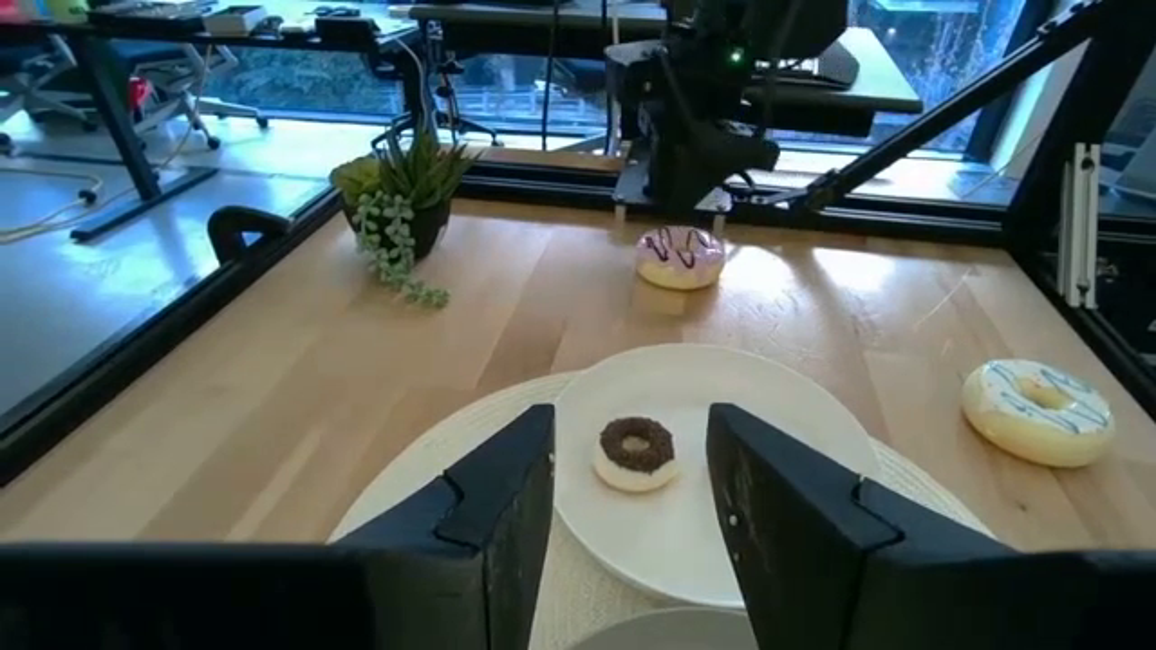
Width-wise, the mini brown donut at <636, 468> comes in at 1.8 inches.
